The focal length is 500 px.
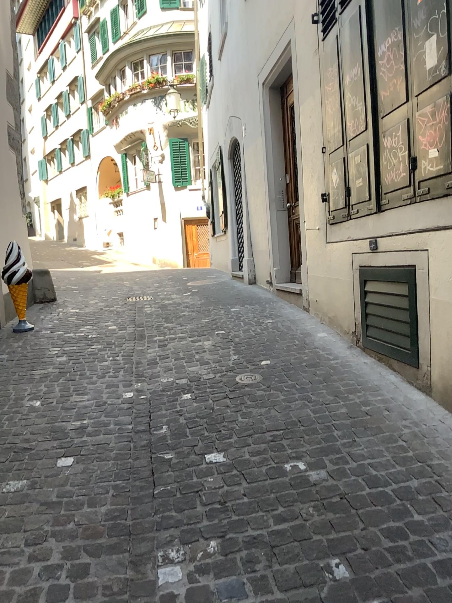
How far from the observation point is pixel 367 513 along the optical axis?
2.01 m

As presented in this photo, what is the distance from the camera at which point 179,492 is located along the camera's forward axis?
228 cm

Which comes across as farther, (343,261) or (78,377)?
(343,261)

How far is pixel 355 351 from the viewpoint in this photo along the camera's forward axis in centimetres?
405

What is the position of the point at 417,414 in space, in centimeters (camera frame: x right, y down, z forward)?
(106, 64, 280)

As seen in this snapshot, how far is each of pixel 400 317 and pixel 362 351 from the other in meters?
0.74

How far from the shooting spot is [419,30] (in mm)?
2717

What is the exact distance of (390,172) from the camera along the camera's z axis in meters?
3.19

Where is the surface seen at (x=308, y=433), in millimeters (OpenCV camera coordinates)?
(436, 715, 2689)

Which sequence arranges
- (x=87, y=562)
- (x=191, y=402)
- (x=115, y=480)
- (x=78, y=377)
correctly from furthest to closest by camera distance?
(x=78, y=377)
(x=191, y=402)
(x=115, y=480)
(x=87, y=562)

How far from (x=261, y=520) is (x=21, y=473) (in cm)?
125

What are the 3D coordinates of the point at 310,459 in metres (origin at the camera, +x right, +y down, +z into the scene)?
(0.41, 0.77, 2.44)

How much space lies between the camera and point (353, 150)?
3.81 meters

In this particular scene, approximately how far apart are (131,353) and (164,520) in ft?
7.83

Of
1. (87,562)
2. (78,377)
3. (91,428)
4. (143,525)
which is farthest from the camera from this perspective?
(78,377)

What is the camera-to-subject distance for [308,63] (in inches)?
187

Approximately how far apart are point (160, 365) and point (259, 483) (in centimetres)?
189

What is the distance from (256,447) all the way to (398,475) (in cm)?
71

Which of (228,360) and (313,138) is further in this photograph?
(313,138)

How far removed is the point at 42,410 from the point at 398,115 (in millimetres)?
2877

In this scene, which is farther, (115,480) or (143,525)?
(115,480)

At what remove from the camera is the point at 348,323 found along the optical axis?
4281 millimetres

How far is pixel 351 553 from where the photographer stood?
1.80 m
